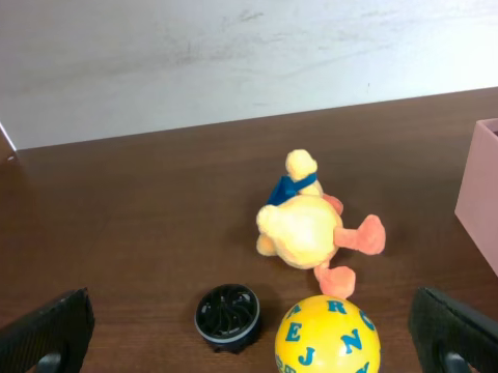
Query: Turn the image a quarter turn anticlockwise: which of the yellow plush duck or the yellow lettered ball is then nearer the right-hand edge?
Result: The yellow lettered ball.
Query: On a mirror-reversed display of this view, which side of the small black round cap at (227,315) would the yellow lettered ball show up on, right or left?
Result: Left.
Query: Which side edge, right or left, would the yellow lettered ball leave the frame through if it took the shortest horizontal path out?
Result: Right.
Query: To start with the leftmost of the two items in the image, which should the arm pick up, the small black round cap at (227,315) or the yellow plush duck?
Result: The small black round cap.
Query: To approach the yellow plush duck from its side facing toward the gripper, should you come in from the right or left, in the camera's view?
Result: Left.
